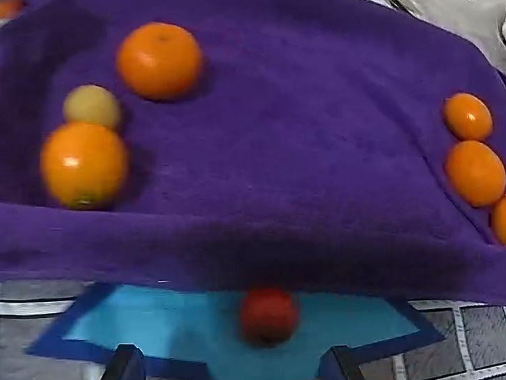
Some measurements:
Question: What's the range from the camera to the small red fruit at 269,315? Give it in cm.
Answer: 14.9

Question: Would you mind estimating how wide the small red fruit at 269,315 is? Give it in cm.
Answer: 2.2

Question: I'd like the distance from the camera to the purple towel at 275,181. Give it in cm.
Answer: 19.9

